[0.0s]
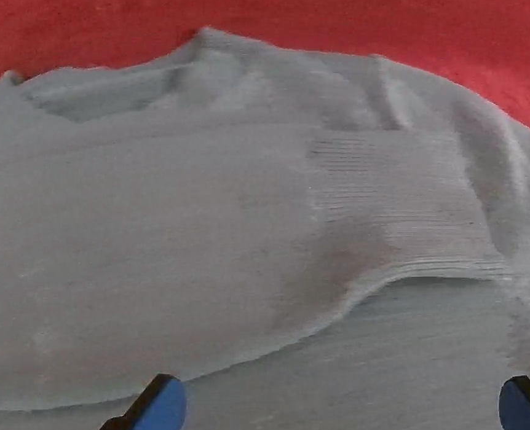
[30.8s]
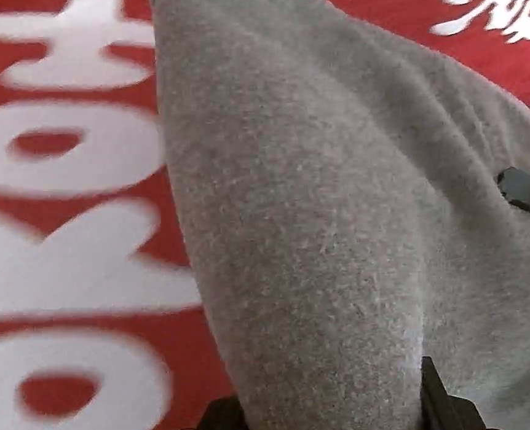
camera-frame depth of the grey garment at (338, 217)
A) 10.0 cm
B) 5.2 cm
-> A) 10.0 cm
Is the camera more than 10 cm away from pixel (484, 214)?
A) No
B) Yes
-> B) Yes
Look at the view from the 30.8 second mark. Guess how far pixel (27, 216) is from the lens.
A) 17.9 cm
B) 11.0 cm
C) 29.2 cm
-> A) 17.9 cm
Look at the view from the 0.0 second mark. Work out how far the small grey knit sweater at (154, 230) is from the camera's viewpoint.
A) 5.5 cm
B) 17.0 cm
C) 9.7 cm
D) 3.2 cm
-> B) 17.0 cm
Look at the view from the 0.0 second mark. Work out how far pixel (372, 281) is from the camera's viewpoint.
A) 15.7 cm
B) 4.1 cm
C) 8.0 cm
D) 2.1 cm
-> A) 15.7 cm
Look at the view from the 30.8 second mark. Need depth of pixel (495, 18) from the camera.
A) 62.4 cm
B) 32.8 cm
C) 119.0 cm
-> B) 32.8 cm
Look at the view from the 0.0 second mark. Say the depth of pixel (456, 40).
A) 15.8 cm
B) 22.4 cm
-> B) 22.4 cm
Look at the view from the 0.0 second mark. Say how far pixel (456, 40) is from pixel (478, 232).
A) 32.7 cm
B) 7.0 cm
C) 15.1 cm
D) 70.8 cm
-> C) 15.1 cm
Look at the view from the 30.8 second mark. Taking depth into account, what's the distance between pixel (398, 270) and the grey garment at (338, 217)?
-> 2.3 cm
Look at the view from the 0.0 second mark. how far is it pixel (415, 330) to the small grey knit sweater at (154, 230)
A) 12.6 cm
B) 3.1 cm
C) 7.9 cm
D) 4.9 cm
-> A) 12.6 cm
